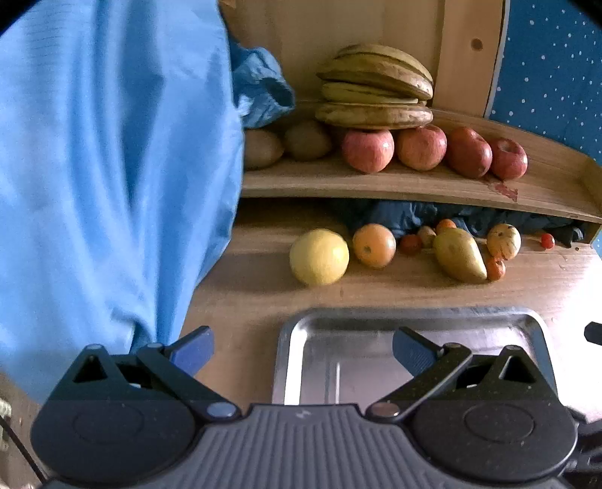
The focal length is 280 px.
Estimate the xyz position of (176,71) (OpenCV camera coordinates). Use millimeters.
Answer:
(-120, -180, 200)

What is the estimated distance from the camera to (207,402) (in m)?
0.062

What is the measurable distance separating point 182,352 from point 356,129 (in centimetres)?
27.8

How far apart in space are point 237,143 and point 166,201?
96 millimetres

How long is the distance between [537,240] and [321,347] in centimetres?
38.0

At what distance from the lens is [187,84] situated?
21.6 centimetres

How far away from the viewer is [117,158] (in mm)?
148

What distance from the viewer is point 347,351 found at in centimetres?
23.7

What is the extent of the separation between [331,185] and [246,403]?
0.235m

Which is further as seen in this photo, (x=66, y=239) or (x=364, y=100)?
(x=364, y=100)

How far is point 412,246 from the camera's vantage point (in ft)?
0.999

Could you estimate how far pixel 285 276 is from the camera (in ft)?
0.981

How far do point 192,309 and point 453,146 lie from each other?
0.363m

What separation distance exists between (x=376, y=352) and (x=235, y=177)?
0.229 meters

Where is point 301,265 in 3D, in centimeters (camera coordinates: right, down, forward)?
(-0.1, 0.4, 26.2)

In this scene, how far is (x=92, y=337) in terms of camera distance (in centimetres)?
14.1

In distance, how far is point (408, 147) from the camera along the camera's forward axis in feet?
0.965

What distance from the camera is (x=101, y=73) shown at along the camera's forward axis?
4.34 inches

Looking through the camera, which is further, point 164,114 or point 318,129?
point 318,129

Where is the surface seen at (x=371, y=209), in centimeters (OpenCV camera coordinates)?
(7.9, -5.9, 31.2)

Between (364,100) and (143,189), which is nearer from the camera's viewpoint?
(143,189)

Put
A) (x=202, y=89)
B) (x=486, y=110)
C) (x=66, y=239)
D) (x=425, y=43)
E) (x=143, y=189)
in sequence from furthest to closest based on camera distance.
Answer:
(x=486, y=110) > (x=425, y=43) > (x=202, y=89) > (x=143, y=189) > (x=66, y=239)

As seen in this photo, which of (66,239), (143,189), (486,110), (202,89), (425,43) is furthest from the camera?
(486,110)
